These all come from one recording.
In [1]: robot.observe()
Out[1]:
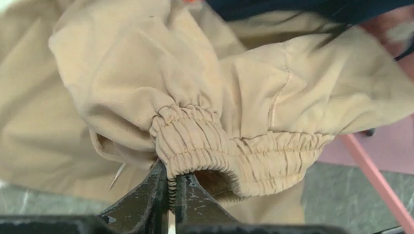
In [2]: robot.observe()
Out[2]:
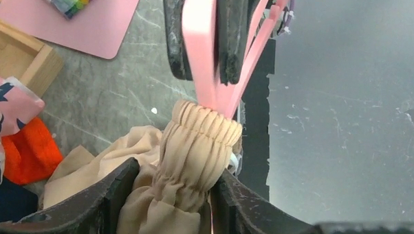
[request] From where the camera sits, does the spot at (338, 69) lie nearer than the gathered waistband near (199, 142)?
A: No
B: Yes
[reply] A
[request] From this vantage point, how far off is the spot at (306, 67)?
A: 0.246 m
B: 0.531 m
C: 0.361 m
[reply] B
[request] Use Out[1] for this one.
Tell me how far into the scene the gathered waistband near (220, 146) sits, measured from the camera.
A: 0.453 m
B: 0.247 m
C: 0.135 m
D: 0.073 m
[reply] C
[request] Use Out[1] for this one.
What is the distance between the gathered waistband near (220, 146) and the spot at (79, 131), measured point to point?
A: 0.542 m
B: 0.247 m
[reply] B
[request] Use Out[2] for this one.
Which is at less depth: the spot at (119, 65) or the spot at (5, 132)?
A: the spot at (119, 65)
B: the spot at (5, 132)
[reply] B
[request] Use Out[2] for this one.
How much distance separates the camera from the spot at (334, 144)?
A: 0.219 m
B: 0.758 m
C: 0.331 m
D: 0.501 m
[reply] D
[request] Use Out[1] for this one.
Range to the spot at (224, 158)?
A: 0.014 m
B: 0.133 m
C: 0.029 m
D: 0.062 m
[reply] B
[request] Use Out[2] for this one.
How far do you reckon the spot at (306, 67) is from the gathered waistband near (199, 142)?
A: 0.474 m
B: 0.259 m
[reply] A
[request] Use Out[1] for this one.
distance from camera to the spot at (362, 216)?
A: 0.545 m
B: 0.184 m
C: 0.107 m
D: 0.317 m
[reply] A
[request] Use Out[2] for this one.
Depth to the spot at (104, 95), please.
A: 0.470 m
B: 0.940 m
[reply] A
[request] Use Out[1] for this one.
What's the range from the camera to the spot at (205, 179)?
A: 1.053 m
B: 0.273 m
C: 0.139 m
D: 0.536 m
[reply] C
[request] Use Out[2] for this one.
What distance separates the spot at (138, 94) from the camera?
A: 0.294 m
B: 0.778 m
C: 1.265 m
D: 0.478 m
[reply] D
